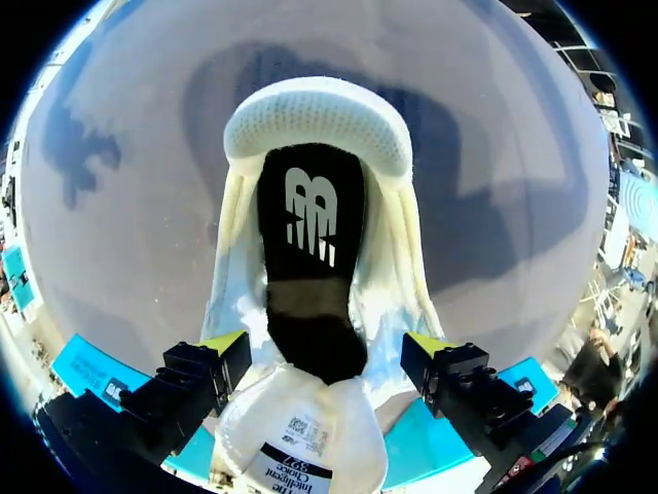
pixel [206, 280] distance to camera (centimetres)	17.5
spatial distance pixel [206, 280] to pixel [176, 145] (centimetres)	12.2
depth reading for pixel [176, 145] (centimetres)	12.9
